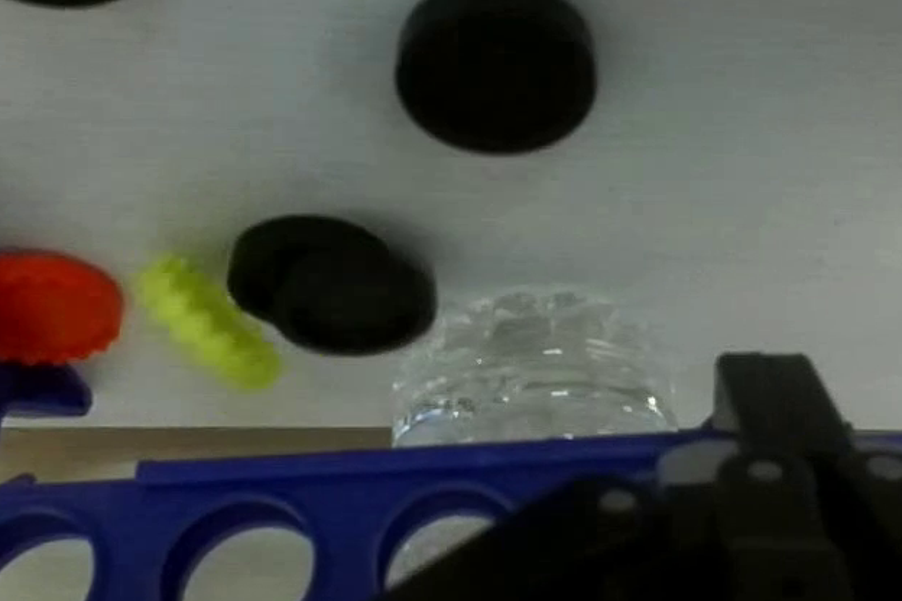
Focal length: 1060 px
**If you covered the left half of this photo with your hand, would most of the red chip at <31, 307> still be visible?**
no

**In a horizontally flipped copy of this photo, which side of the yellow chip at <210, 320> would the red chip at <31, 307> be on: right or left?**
right

